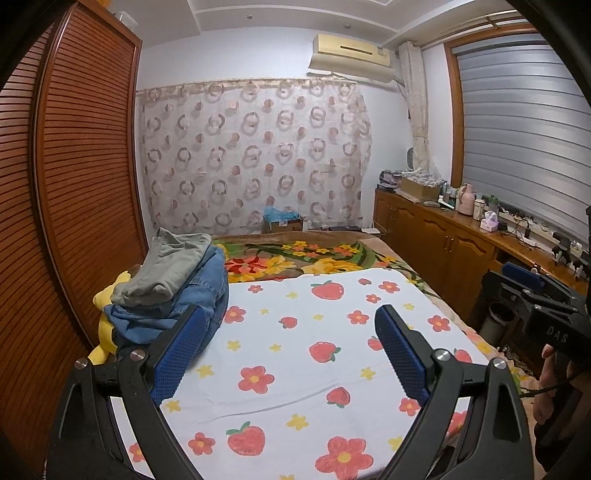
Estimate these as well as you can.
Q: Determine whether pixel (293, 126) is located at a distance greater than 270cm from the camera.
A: Nope.
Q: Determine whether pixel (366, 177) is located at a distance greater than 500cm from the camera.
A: Nope.
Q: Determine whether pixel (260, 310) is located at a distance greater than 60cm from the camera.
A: Nope.
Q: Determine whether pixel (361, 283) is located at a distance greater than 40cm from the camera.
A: Yep.
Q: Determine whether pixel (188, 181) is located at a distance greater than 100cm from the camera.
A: Yep.
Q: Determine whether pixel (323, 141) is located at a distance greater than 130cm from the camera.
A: Yep.
